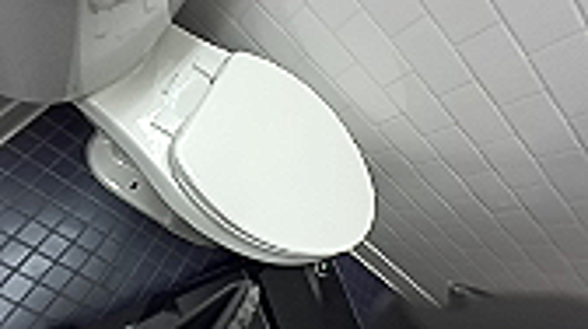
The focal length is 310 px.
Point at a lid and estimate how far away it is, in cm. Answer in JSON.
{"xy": [267, 159], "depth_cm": 57.7}
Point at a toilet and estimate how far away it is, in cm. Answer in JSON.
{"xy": [222, 148], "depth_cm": 52.8}
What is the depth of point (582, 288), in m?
0.89
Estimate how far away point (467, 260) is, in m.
1.02
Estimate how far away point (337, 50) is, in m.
0.64
